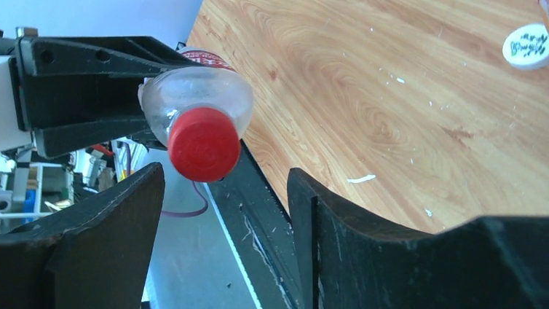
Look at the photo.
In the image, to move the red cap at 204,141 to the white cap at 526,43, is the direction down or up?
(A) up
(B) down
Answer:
A
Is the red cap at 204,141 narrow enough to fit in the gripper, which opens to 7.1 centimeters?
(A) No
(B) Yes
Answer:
B
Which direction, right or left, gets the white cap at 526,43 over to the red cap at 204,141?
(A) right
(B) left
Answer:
B
